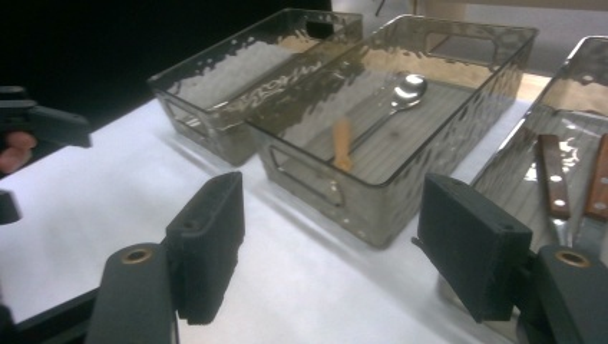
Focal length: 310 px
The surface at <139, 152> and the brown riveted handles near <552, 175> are 0.454 m apart.
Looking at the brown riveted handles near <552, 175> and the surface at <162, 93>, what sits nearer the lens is the brown riveted handles near <552, 175>.
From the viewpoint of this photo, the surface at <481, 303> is 0.071 m away.
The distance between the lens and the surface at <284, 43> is 0.530 m.
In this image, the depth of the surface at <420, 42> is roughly 0.394 m.
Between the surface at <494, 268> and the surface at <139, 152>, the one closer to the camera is the surface at <494, 268>.
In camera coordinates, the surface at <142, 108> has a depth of 0.510 m.
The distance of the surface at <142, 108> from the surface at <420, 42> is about 0.433 m.
